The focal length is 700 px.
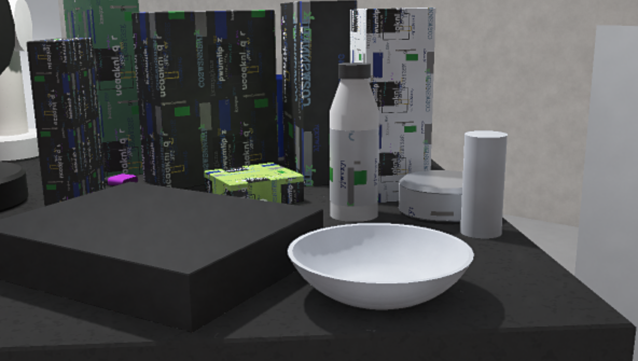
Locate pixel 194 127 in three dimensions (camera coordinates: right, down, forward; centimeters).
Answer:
(-14.3, -6.1, 80.6)

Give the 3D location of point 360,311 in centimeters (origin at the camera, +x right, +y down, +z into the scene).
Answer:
(2.8, 8.8, 46.9)

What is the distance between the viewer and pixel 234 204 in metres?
0.590

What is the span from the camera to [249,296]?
0.491m

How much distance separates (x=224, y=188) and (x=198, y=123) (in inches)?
4.87

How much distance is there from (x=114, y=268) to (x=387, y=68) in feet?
1.195

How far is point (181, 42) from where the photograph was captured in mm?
778

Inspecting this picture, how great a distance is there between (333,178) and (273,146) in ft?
0.711

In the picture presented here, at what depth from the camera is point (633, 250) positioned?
1.074m

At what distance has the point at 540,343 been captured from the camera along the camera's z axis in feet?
1.468

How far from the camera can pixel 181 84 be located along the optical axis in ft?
2.581

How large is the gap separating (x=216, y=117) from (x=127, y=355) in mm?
434

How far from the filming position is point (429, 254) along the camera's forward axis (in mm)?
528

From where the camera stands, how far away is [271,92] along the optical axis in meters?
0.861

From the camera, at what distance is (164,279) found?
17.33 inches

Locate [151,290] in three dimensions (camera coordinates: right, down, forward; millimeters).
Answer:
(-108, 71, 448)
